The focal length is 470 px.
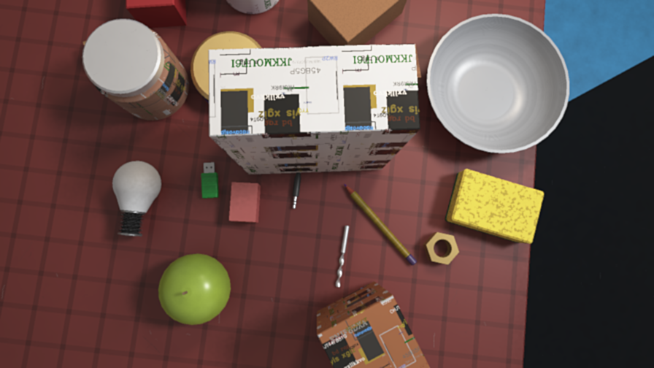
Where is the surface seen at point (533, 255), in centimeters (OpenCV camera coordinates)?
(46.9, 16.3, 105.9)

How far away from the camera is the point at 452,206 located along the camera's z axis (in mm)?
515

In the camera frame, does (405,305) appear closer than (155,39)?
No

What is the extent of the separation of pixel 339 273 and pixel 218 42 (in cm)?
28.9

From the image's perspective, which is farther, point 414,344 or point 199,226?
point 199,226

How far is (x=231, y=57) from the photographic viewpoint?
34.1 cm

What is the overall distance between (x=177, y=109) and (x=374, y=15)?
0.802ft

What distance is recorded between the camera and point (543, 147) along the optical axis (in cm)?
107.4

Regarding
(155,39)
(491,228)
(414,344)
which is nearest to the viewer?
(414,344)

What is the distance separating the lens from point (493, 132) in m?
0.539

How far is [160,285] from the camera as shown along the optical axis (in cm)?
47.0

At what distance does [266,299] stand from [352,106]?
0.272 m

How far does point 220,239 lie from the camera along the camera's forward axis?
0.526 meters

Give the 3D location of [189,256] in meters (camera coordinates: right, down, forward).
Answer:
(-0.141, 0.074, 0.478)

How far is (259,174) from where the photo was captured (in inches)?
21.08

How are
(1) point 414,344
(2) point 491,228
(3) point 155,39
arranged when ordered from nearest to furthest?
(1) point 414,344
(3) point 155,39
(2) point 491,228

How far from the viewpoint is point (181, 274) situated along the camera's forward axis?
1.507 ft

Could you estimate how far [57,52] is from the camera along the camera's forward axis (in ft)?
1.792

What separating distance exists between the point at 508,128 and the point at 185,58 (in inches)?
15.19

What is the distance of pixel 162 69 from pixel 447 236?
346 millimetres

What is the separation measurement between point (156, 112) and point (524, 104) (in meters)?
0.419

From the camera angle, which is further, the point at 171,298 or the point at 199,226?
the point at 199,226

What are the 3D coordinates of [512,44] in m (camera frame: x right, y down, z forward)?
(0.216, -0.162, 0.542)
